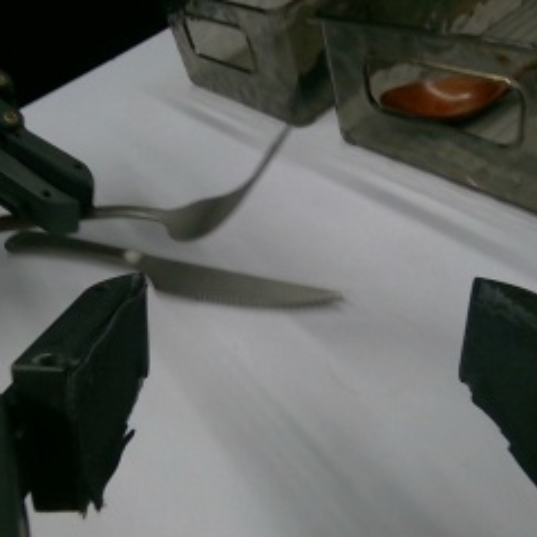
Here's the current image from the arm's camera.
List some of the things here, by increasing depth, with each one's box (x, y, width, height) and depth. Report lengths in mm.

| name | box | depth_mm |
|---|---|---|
| silver knife | [4, 230, 338, 77] | 255 |
| gray transparent plastic bin | [166, 0, 167, 125] | 298 |

